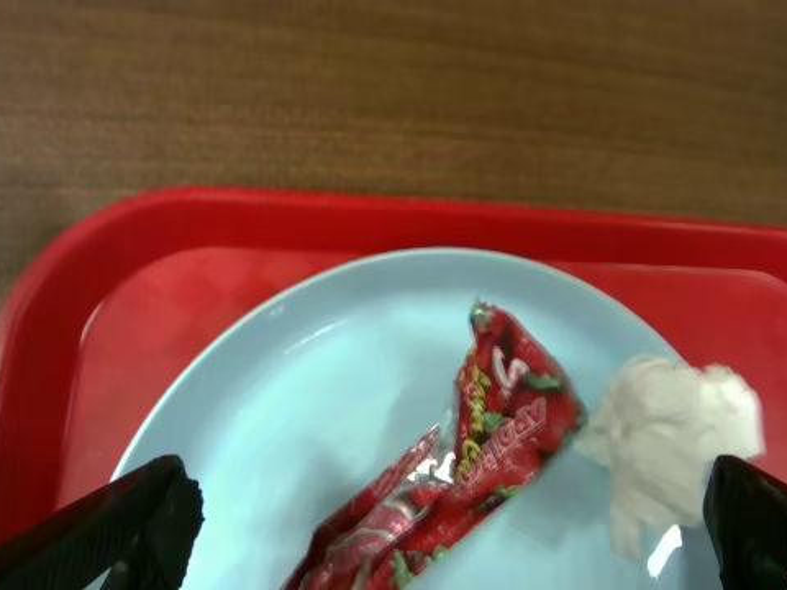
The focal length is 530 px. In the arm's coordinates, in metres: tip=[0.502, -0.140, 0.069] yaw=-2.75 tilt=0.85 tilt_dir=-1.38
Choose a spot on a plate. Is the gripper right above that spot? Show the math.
Plate: pixel (315, 390)
Spot straight below the gripper: (406, 489)
Offset right in the picture ≈ -0.026 m
Offset up in the picture ≈ 0.028 m
Picture right, in the arm's axes = (cos(yaw), sin(yaw)) = (cos(-2.75), sin(-2.75)) = (-0.924, -0.382)
Picture up, in the arm's axes = (-sin(yaw), cos(yaw)) = (0.382, -0.924)
Move = offset right * picture right + offset up * picture up = -0.026 * (-0.924, -0.382) + 0.028 * (0.382, -0.924) = (0.035, -0.016) m
Goal = tip + move = (0.502, -0.140) + (0.035, -0.016) = (0.537, -0.156) m
Distance to move = sqrt(0.035^2 + (-0.016)^2) = 0.038 m
Lined up (within 0.02 m)? 0.038 >= 0.02, so no
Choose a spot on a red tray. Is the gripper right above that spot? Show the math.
Red tray: pixel (169, 263)
Spot straight below the gripper: (406, 489)
Offset right in the picture ≈ -0.074 m
Offset up in the picture ≈ 0.065 m
Picture right, in the arm's axes = (cos(yaw), sin(yaw)) = (cos(-2.75), sin(-2.75)) = (-0.924, -0.382)
Picture up, in the arm's axes = (-sin(yaw), cos(yaw)) = (0.382, -0.924)
Move = offset right * picture right + offset up * picture up = -0.074 * (-0.924, -0.382) + 0.065 * (0.382, -0.924) = (0.093, -0.032) m
Goal = tip + move = (0.502, -0.140) + (0.093, -0.032) = (0.595, -0.172) m
Distance to move = sqrt(0.093^2 + (-0.032)^2) = 0.098 m
Lined up (within 0.02 m)? 0.098 >= 0.02, so no
